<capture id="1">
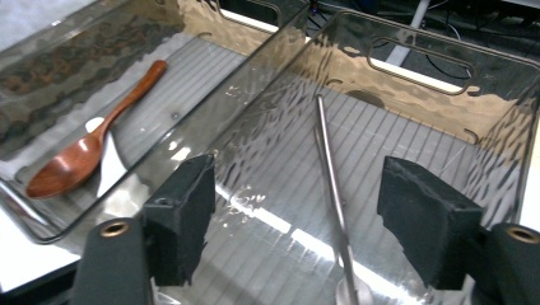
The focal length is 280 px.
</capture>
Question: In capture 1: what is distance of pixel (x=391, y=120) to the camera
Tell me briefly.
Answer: 25.8 cm.

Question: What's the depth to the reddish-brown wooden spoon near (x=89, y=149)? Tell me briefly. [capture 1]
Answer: It's about 23.3 cm away.

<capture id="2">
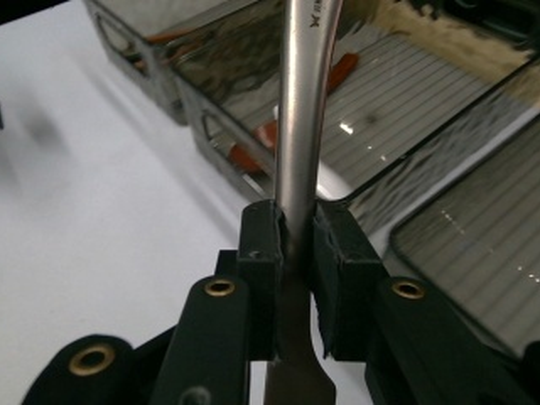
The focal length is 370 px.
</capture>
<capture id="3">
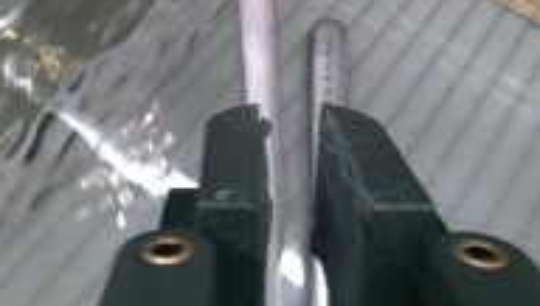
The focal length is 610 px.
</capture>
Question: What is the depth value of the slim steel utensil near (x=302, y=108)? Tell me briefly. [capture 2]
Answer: That's 8.3 cm.

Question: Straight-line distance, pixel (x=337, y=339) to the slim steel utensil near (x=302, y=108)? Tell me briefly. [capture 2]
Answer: I get 4.9 cm.

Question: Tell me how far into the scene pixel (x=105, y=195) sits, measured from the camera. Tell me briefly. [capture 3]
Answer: It's 18.1 cm away.

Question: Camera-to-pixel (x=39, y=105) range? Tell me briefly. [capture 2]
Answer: That's 34.2 cm.

